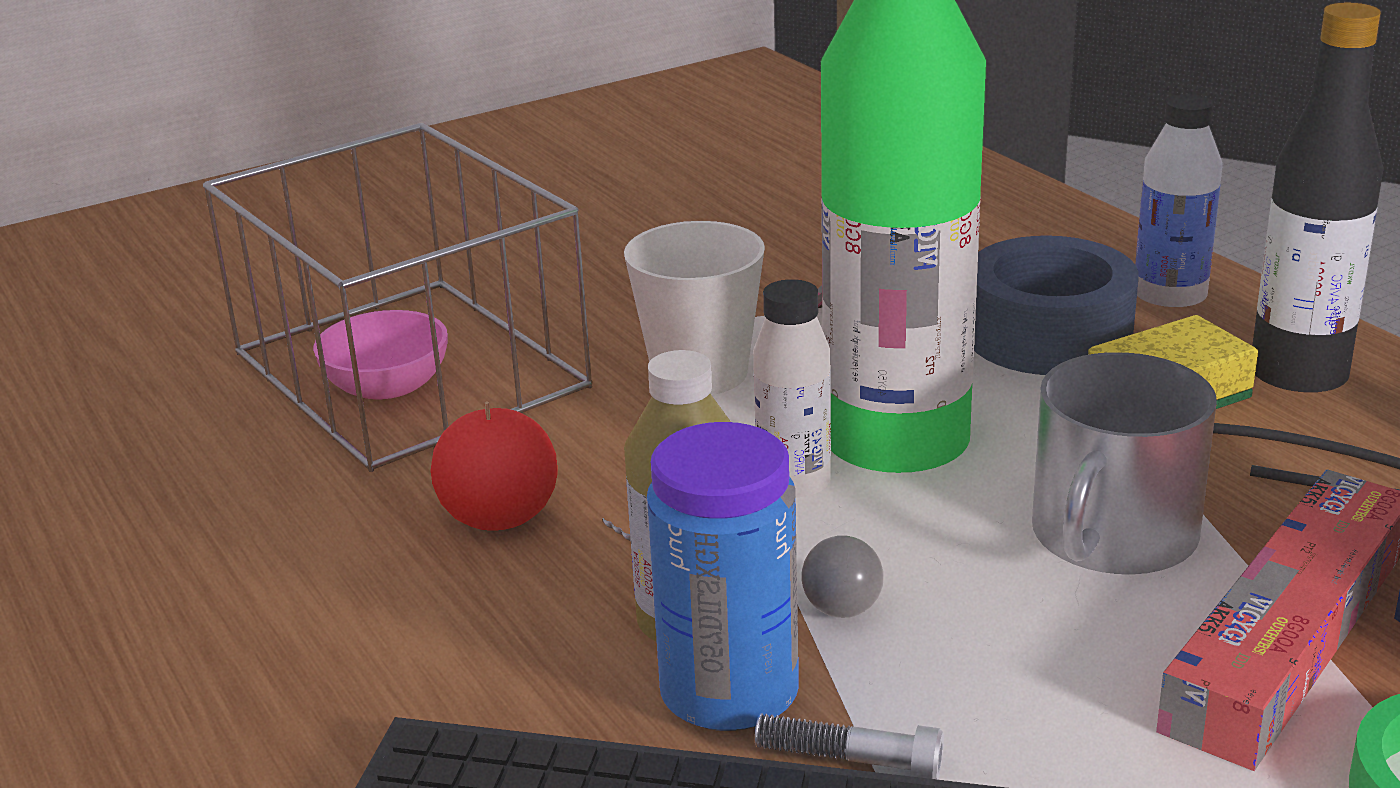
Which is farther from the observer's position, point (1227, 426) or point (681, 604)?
point (1227, 426)

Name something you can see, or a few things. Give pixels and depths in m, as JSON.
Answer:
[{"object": "bowl", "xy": [383, 350], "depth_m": 1.140}, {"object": "cup", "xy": [700, 302], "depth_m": 1.045}]

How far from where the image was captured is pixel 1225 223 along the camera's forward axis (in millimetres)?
3080

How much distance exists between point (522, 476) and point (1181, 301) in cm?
49.4

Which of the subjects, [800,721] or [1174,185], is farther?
[1174,185]

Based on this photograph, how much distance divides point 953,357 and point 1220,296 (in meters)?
0.30

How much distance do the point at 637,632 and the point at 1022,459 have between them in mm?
268

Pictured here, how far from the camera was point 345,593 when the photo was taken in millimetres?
920

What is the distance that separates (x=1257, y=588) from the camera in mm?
829

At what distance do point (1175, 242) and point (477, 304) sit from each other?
476 mm

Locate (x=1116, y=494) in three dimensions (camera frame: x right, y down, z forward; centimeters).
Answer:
(21.3, 5.1, 88.3)

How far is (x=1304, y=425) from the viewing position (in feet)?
3.38

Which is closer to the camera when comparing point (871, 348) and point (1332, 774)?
point (1332, 774)

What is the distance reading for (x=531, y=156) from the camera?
57.46 inches

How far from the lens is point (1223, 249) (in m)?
2.99

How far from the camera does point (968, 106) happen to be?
2.969 ft

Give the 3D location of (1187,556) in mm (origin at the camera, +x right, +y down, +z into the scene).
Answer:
(259, 86, 915)

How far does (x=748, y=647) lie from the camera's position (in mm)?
781
